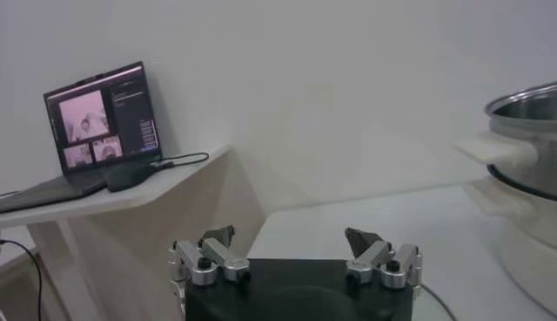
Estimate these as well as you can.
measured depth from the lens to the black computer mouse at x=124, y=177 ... 519 millimetres.
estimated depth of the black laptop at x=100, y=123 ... 800 millimetres.
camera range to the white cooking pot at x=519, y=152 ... 270 millimetres.
